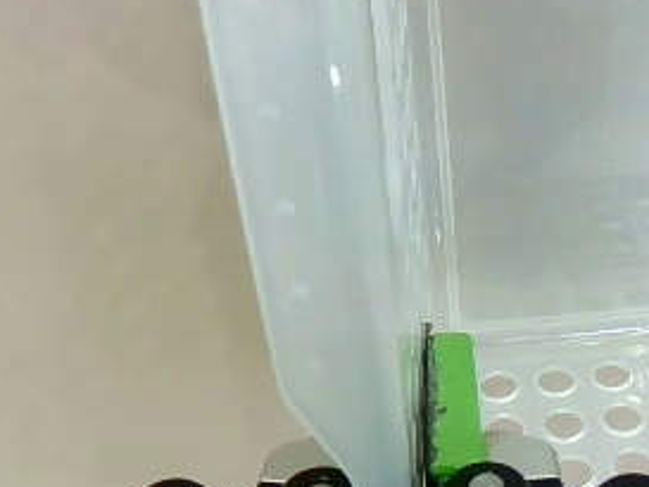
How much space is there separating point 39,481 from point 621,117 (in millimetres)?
195

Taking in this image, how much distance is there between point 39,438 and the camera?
9.32 inches

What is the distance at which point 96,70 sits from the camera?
171 mm

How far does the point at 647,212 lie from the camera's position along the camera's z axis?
0.190 metres

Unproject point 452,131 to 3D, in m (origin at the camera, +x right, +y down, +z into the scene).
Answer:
(0.029, -0.025, 0.192)

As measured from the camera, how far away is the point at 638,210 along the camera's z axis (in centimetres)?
19.4

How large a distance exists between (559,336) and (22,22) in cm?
14.1

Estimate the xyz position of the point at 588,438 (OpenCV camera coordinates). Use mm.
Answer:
(57, 44, 180)

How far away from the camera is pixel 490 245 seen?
0.199 m

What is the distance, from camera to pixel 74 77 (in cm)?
17.3

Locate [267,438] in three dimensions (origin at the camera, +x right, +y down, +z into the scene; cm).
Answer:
(-1.5, 5.1, 22.3)

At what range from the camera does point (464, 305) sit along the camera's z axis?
20.6cm

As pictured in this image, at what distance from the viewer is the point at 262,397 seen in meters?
0.216

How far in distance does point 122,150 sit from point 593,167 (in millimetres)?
106

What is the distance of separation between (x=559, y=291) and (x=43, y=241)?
12.2cm

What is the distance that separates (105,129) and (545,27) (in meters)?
0.098

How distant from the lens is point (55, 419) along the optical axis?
23.1 cm

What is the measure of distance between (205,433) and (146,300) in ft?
0.146
